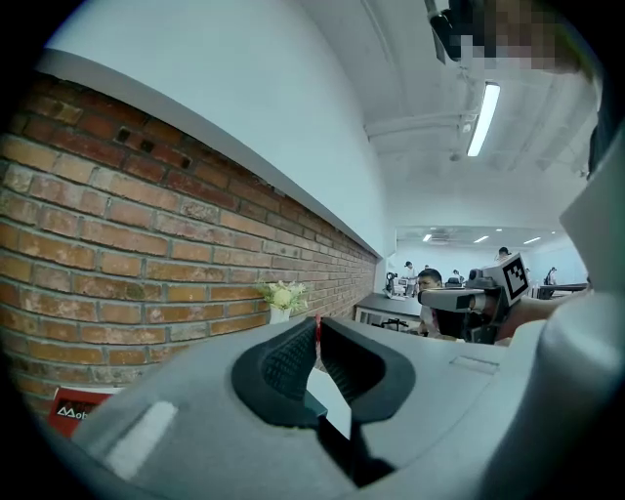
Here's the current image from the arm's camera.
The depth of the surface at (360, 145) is 1.27 m.
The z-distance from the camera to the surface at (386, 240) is 2.81 m.
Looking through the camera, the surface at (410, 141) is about 1.77 m away.
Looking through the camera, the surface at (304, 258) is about 0.79 m away.
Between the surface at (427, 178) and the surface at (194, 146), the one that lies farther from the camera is the surface at (427, 178).
